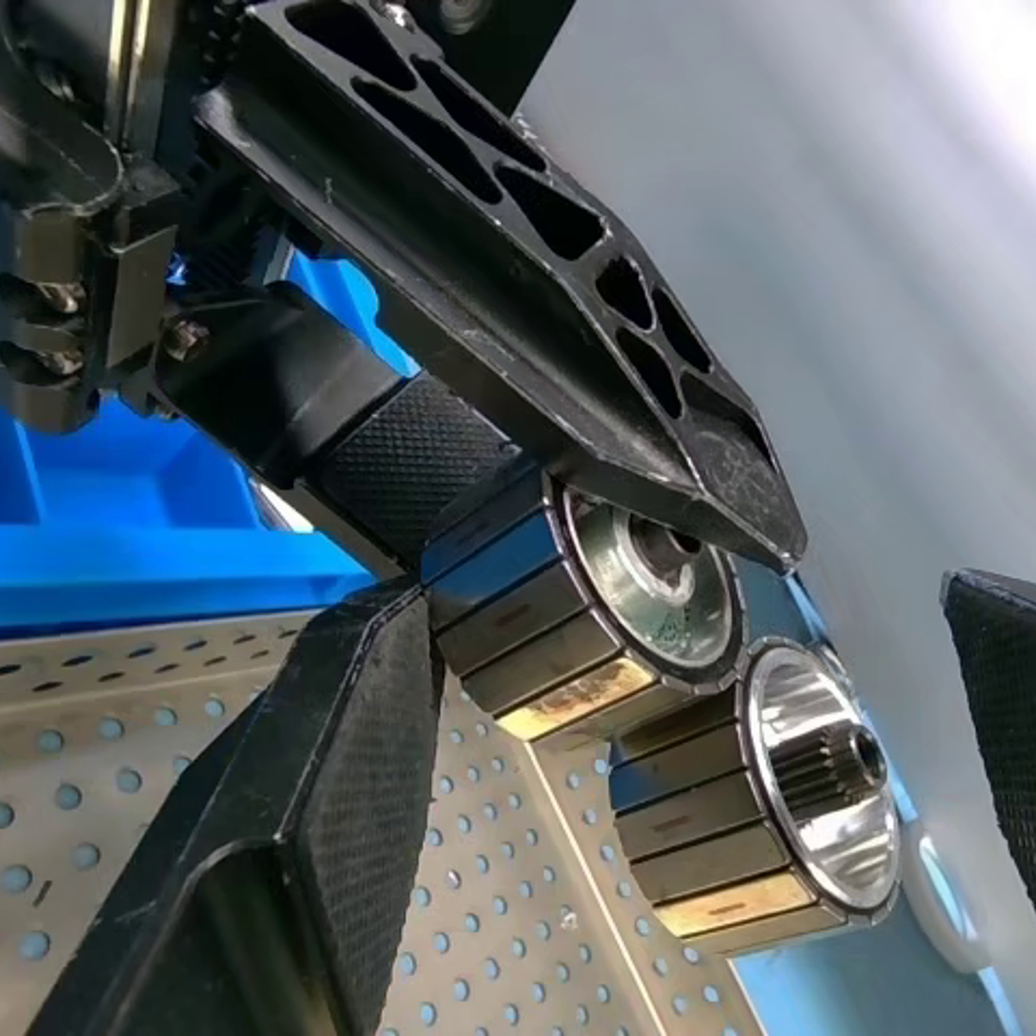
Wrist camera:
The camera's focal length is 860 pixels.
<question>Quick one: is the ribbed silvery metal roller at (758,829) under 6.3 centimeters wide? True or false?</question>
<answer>true</answer>
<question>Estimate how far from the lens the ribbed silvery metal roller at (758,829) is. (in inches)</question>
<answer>4.1 inches</answer>
